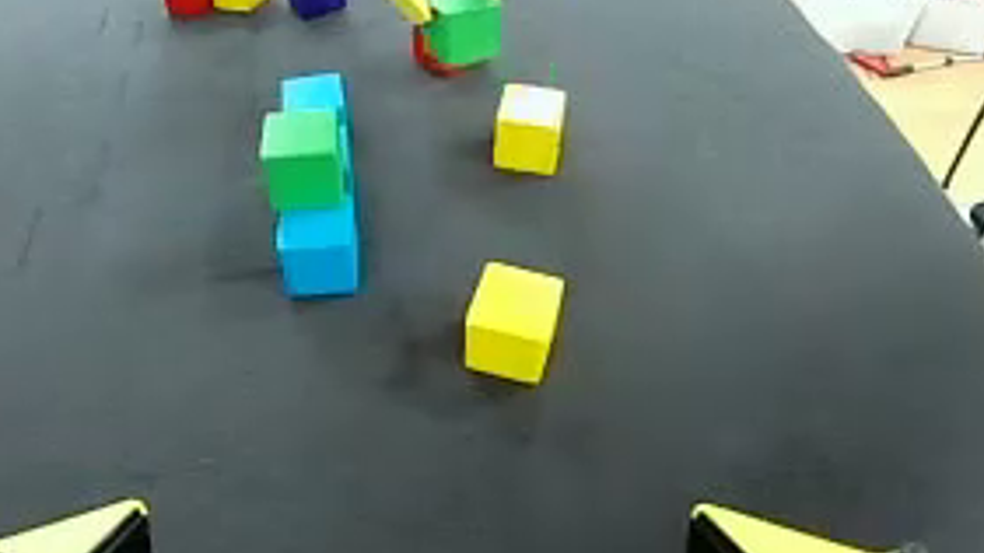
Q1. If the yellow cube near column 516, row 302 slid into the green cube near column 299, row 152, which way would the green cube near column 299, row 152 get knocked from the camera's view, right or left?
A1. left

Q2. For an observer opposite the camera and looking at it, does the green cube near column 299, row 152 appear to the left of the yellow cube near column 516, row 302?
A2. no

